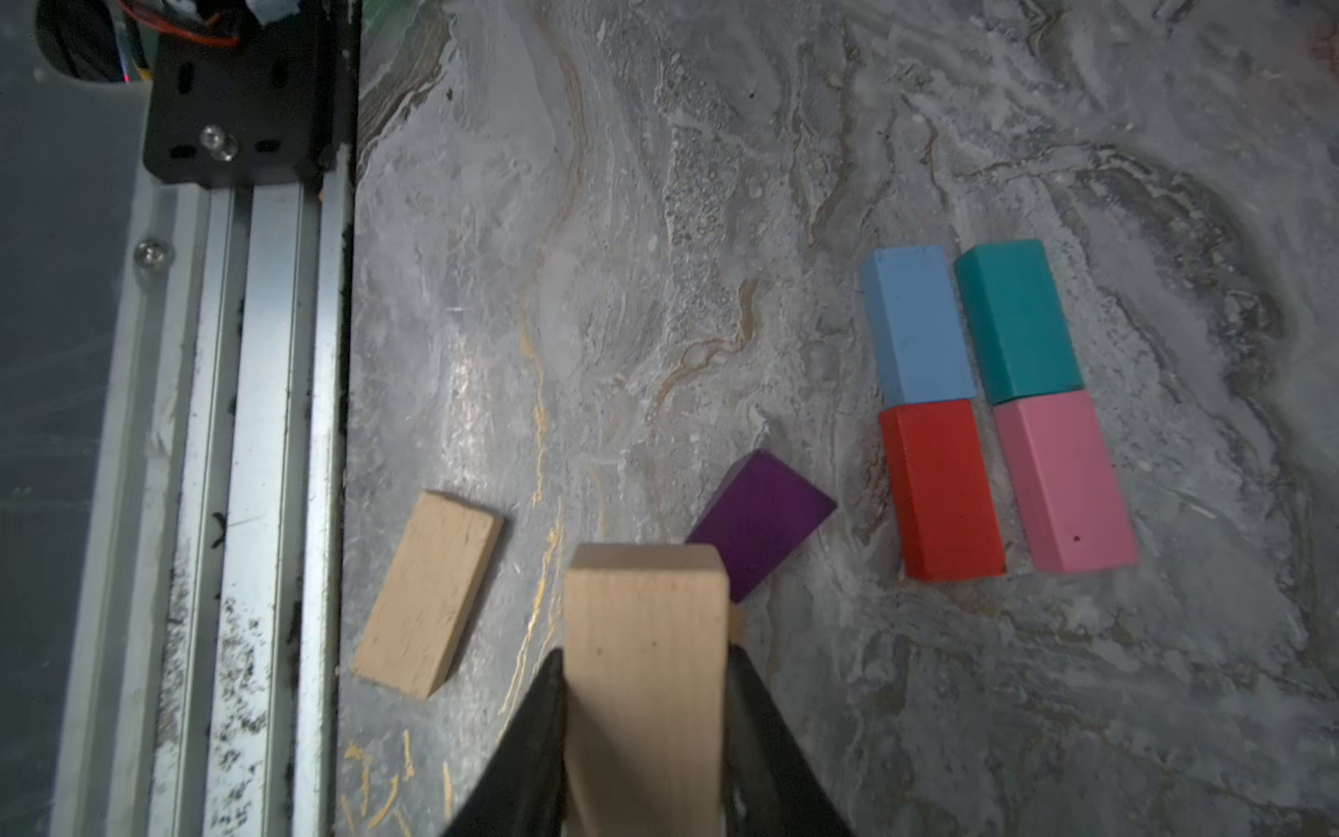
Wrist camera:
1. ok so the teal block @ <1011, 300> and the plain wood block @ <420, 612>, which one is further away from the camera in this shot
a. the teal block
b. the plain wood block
a
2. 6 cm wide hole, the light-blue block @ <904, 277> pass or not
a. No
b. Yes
b
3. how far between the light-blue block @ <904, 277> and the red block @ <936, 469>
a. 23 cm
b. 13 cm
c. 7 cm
c
